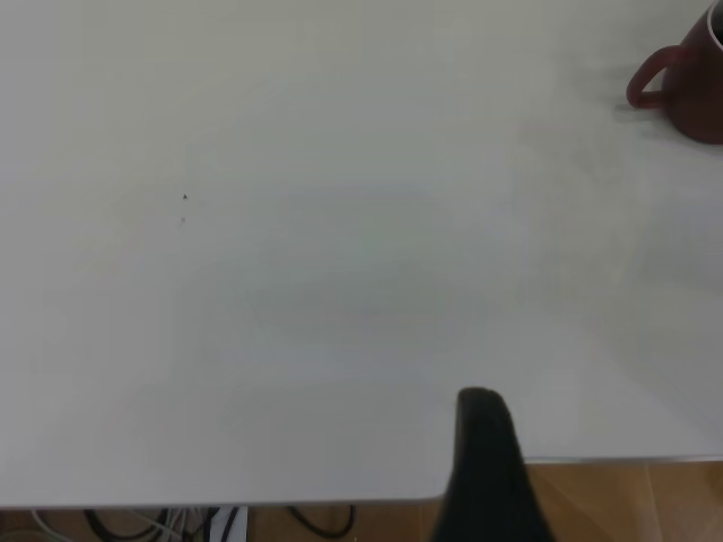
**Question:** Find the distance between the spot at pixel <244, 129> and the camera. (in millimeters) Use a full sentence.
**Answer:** Measured from the camera, the spot at pixel <244, 129> is 573 millimeters away.

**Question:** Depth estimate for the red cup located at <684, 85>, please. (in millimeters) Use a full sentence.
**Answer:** The camera sees the red cup located at <684, 85> at a depth of 527 millimeters.

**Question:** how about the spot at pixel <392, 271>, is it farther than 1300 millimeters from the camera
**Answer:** no

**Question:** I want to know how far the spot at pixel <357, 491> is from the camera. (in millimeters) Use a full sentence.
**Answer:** The depth of the spot at pixel <357, 491> is 451 millimeters.

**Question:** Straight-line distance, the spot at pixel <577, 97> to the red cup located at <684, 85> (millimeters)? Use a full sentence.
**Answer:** The distance separating the spot at pixel <577, 97> and the red cup located at <684, 85> is roughly 84 millimeters.

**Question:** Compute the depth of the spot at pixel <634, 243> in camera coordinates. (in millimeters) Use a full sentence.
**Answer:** The camera depth at the spot at pixel <634, 243> is 525 millimeters.

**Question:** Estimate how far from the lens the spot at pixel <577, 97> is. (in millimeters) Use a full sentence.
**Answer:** In this image, the depth of the spot at pixel <577, 97> is roughly 583 millimeters.

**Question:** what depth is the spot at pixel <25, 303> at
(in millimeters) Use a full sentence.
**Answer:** The distance between the lens and the spot at pixel <25, 303> is 509 millimeters.

